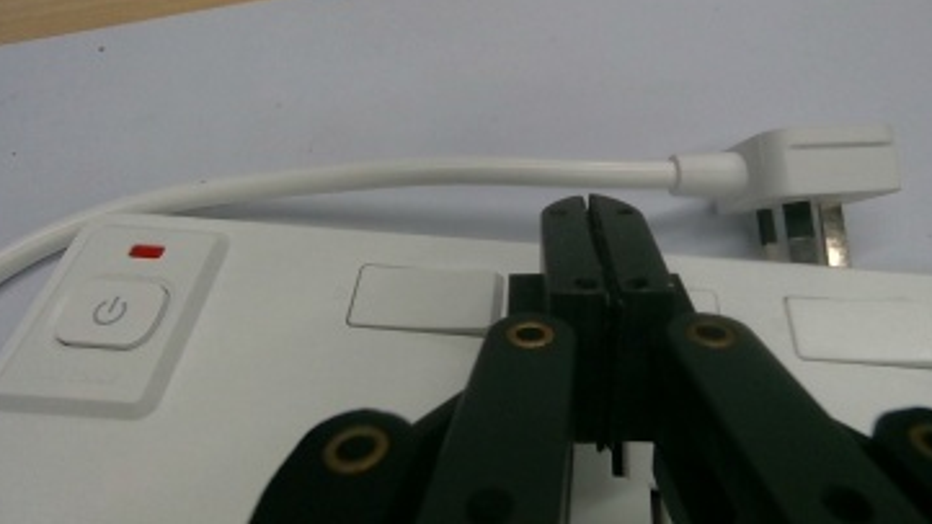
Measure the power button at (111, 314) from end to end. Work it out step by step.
Physical span ≈ 1.9 cm
Edge pixels: (60, 314), (161, 314)
Span in the image = 161 - 60 = 101 px
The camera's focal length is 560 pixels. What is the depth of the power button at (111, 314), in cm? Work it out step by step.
Depth = focal length * physical span / span in the image = 560 * 1.9 / 101 = 10.5 cm
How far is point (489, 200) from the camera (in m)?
0.158
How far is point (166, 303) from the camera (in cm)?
10.7
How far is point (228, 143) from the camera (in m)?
0.166
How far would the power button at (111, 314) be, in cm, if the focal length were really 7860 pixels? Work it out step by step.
Depth = focal length * physical span / span in the image = 7860 * 1.9 / 101 = 147.9 cm
